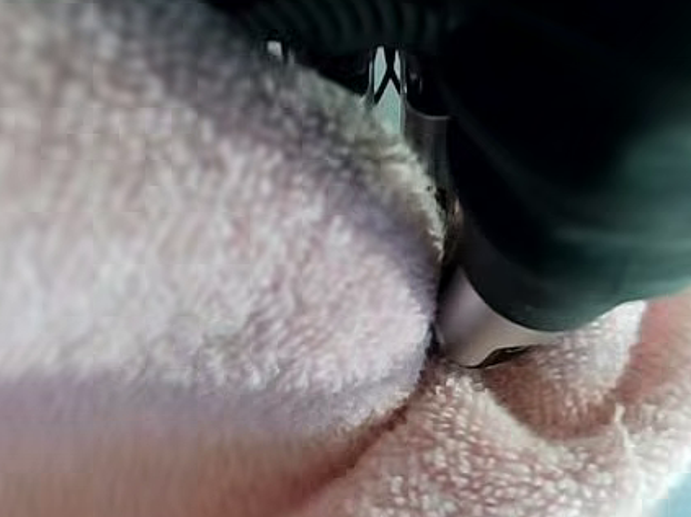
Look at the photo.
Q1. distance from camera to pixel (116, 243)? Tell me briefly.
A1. It's about 9.9 cm away.

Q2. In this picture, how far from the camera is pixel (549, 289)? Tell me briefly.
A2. 7.7 cm from the camera.

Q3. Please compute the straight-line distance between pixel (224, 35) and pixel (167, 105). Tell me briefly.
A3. Best guess: 1.5 cm.

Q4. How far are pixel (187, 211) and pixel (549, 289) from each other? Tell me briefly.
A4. Straight line: 6.5 cm.

